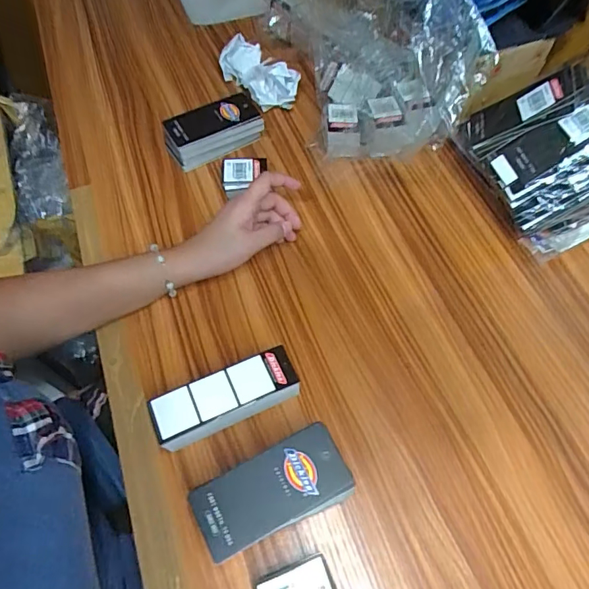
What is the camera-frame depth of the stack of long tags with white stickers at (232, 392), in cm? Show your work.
Edges: (154, 429), (293, 367)
Real span parallel to the image plane ≈ 13.2 cm
Span in pixels = √((293 − 154)² + (429 − 367)²) = 152 px
Focal length ≈ 470 px
Distance from the camera = focal length × real span ÷ span in pixels = 470 × 13.2 ÷ 152 = 40.8 cm
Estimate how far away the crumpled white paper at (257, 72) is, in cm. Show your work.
Edges: (223, 48), (295, 100)
Real span parallel to the image plane ≈ 11.7 cm
Span in pixels = √((295 − 223)² + (100 − 48)²) = 89 px
Distance from the camera = focal length × real span ÷ span in pixels = 470 × 11.7 ÷ 89 = 61.8 cm
